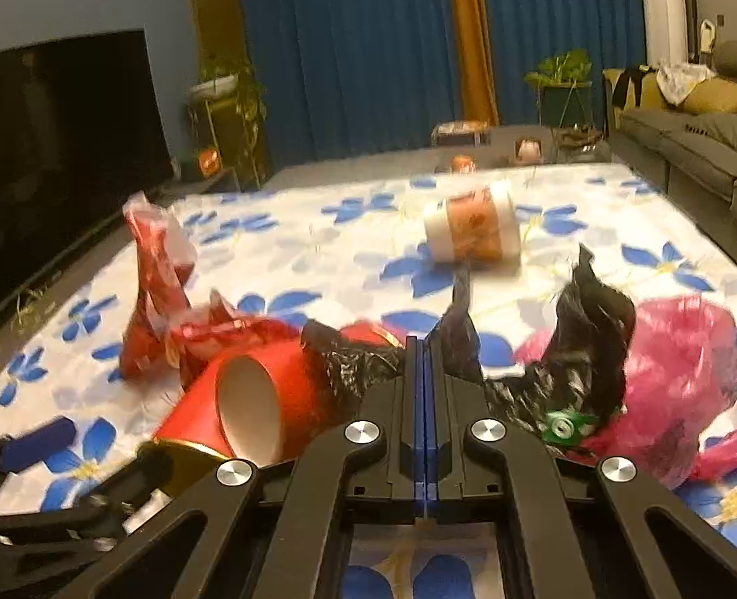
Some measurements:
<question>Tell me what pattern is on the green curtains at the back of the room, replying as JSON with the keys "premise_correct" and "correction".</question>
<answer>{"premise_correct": false, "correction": "The curtains at the back are mainly blue, with an orange-brown strip, and they look plain rather than patterned."}</answer>
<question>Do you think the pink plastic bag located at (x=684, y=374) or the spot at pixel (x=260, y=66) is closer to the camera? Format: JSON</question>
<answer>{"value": "pink plastic bag located at (x=684, y=374)"}</answer>
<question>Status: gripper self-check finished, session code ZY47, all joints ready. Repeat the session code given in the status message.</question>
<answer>The session code is ZY47.</answer>
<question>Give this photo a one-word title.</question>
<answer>Clutter</answer>
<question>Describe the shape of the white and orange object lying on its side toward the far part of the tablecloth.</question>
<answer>It is shaped like a cup, roughly cylindrical with a slight taper.</answer>
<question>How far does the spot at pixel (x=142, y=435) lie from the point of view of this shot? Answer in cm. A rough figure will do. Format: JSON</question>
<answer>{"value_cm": 25}</answer>
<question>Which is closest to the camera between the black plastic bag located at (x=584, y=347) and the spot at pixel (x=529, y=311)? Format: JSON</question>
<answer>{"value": "black plastic bag located at (x=584, y=347)"}</answer>
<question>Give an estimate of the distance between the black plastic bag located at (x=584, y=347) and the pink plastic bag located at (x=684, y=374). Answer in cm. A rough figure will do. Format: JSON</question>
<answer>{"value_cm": 4}</answer>
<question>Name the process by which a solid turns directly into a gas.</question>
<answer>Sublimation</answer>
